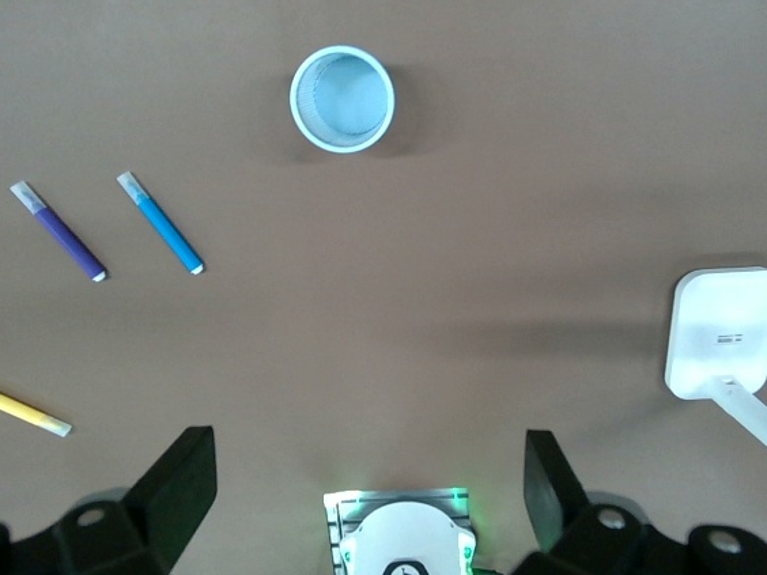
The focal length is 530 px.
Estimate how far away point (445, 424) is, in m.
0.68
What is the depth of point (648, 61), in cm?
53.7
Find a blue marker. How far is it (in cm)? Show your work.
Location: (155, 215)
Edge pixels: (123, 174), (200, 272)
Span in pixels = √((200 − 123)² + (272 − 174)²) = 125 px
Physical span ≈ 13.5 cm
Depth = focal length × physical span / span in pixels = 530 × 13.5 / 125 = 57.2 cm
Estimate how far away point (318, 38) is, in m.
0.53
